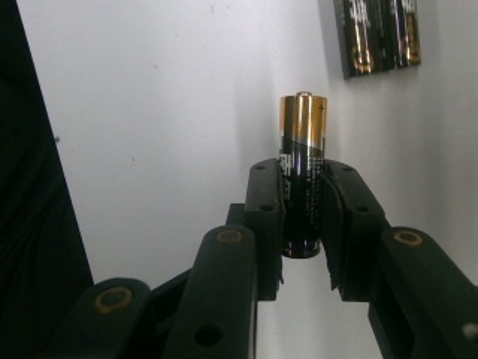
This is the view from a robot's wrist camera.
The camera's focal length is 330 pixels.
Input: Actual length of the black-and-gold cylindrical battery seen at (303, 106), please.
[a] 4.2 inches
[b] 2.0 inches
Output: b
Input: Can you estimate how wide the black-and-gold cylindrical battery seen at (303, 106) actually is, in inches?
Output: 0.5 inches
